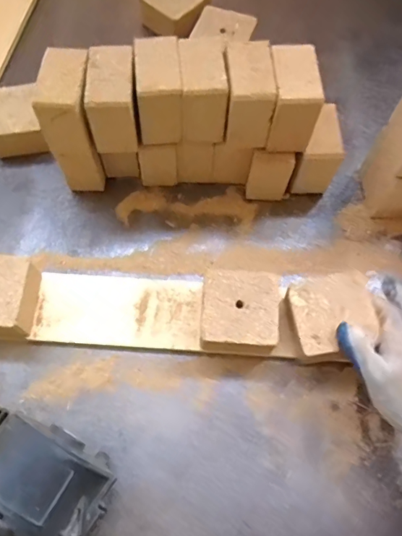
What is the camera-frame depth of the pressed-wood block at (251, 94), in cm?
54.7
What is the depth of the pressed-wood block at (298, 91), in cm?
54.4
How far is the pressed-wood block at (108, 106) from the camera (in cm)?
55.0
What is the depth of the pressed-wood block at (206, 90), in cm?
54.6
